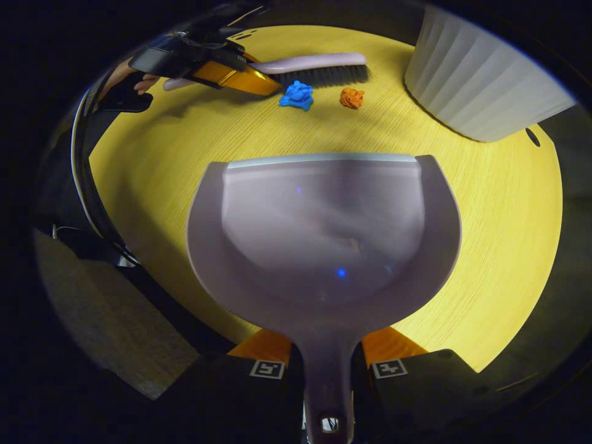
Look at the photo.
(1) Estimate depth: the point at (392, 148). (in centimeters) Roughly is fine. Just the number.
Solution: 19
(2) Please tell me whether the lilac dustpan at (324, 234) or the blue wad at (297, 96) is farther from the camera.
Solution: blue wad
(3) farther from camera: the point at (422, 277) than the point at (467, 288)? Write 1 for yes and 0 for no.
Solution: 0
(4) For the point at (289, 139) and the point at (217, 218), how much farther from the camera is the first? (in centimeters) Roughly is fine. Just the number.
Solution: 3
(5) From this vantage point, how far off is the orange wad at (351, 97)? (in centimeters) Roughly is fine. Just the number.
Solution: 19
